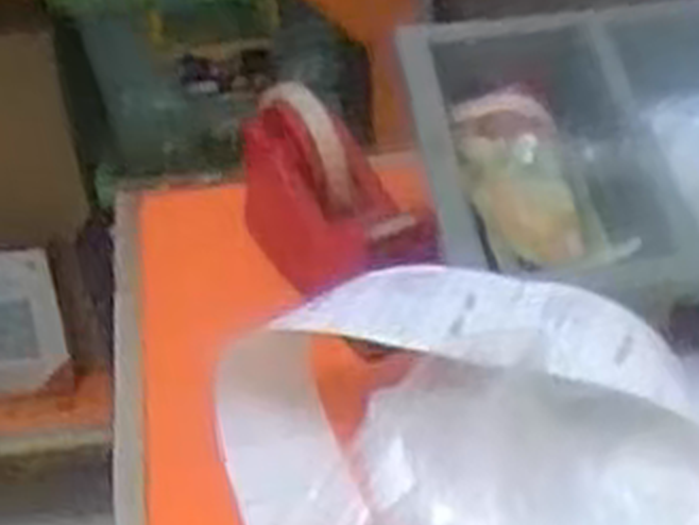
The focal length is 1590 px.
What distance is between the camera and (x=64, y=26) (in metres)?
1.32

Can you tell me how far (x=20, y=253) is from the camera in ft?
4.92

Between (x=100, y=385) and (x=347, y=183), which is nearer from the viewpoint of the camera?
(x=347, y=183)

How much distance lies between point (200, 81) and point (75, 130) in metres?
0.12

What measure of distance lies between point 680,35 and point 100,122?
0.62 m

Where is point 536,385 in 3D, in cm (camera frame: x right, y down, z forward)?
(8.6, 5.7, 73.0)

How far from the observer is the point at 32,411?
1570 mm

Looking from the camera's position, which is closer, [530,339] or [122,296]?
[530,339]

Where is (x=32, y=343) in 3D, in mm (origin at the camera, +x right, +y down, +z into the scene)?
(-306, 78, 1548)

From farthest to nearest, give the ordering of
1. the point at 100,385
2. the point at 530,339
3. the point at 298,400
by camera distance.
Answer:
the point at 100,385, the point at 298,400, the point at 530,339

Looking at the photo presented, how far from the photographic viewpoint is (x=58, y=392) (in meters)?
1.57

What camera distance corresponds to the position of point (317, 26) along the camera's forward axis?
130.9 cm

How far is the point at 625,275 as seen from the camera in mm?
797

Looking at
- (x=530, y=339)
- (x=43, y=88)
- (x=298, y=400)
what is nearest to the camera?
(x=530, y=339)

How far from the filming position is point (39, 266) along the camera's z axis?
4.933 feet

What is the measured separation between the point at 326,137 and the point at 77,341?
2.527 feet

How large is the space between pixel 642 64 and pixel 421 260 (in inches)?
9.11

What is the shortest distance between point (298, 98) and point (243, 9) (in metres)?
0.48

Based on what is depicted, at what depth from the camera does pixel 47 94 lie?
53.96 inches

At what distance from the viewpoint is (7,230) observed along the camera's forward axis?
4.855 feet

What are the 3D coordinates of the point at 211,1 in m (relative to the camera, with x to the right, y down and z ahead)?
(-0.113, -0.214, 1.292)

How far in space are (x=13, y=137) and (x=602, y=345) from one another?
80.6 centimetres

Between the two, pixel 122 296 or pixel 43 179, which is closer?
pixel 122 296
